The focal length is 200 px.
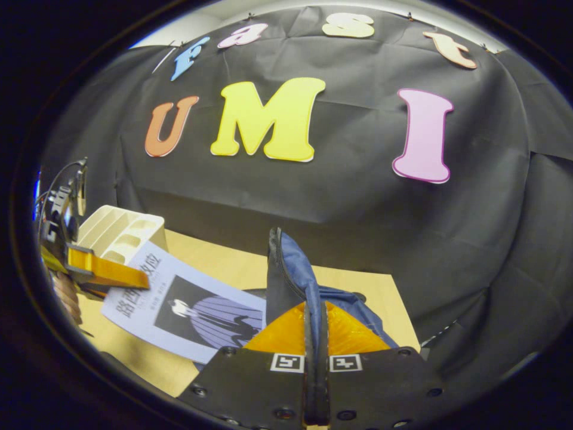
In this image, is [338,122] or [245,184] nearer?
[338,122]

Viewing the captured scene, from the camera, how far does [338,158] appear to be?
483mm

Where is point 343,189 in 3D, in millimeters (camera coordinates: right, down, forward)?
(148, -79, 498)

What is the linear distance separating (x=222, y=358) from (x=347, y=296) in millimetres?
386

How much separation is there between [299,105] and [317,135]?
12.2 centimetres

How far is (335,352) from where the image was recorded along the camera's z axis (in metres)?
0.069

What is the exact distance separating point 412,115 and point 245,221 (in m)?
0.606

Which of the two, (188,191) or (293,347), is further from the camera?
(188,191)

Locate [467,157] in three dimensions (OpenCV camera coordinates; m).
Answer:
(0.474, -0.200, 0.339)

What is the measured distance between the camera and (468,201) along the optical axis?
37.5 centimetres

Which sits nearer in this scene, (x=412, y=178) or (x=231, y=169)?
(x=412, y=178)

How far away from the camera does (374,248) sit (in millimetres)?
542

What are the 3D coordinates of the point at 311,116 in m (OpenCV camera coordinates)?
(0.058, -0.312, 0.482)

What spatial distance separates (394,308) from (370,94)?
2.224ft

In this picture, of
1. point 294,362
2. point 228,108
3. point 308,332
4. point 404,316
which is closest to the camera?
point 294,362

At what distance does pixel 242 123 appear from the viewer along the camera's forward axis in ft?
1.818

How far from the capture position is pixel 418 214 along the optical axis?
1.477 ft

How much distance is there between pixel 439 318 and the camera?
471 millimetres

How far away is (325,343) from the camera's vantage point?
7.7 centimetres

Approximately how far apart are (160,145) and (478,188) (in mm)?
1165

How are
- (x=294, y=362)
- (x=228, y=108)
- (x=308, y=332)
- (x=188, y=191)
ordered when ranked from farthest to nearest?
1. (x=188, y=191)
2. (x=228, y=108)
3. (x=308, y=332)
4. (x=294, y=362)

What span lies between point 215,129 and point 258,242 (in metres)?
0.470

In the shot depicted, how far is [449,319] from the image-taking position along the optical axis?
0.452 meters
